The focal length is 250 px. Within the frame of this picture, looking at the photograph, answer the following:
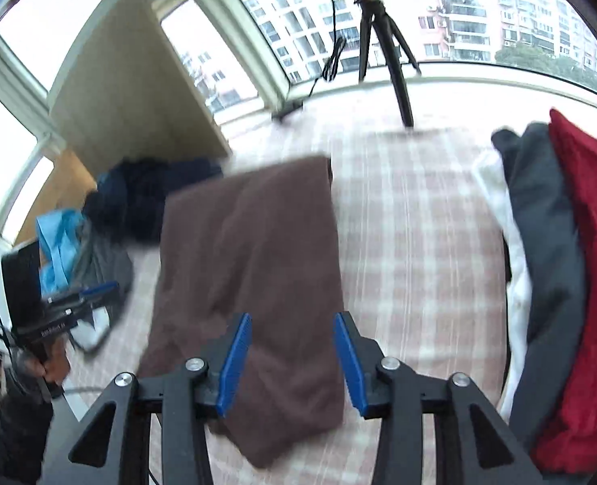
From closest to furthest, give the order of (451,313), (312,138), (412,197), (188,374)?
(188,374), (451,313), (412,197), (312,138)

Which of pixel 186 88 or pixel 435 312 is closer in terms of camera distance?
pixel 435 312

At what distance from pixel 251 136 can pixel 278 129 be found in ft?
0.188

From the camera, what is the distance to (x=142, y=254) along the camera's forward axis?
366 millimetres

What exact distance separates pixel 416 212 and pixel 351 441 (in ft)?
0.654

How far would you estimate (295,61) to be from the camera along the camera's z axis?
391mm

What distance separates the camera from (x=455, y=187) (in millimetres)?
202

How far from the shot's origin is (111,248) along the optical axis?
0.366 metres

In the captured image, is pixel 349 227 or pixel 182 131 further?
pixel 182 131

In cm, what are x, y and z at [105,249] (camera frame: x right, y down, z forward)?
(-35.8, 0.9, 35.8)

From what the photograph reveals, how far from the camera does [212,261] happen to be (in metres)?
0.241

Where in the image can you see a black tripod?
[387, 44]

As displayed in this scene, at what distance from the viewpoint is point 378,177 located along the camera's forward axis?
0.246 meters

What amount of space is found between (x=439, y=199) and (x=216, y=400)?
9.07 inches

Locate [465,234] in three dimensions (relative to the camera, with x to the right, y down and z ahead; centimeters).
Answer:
(14.3, -0.9, 17.8)

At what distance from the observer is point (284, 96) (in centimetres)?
42.5

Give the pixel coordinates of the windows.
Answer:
[492, 24]

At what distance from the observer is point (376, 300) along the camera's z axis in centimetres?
18.6

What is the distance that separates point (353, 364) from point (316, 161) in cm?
20.1
